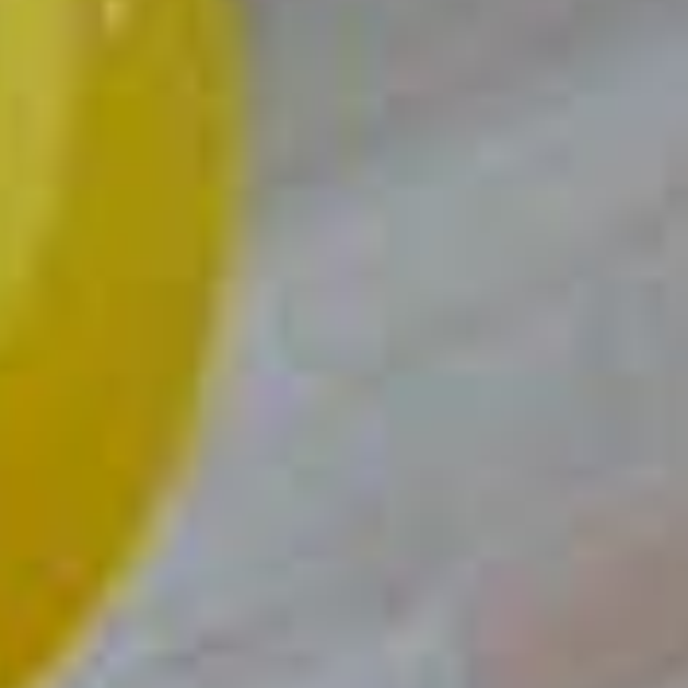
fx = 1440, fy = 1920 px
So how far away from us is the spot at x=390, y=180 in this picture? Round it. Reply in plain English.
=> The z-distance from the camera to the spot at x=390, y=180 is 23 cm.
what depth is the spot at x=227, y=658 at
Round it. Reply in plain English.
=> The distance from the camera to the spot at x=227, y=658 comes out to 26 cm.
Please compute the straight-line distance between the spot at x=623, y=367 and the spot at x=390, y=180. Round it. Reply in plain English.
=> Taking depth into account, the spot at x=623, y=367 and the spot at x=390, y=180 are 6 cm apart.
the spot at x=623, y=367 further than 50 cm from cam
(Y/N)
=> N
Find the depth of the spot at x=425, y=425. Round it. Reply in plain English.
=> The z-distance from the camera to the spot at x=425, y=425 is 25 cm.
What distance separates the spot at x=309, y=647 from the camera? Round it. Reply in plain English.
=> The spot at x=309, y=647 has a depth from the camera of 26 cm.
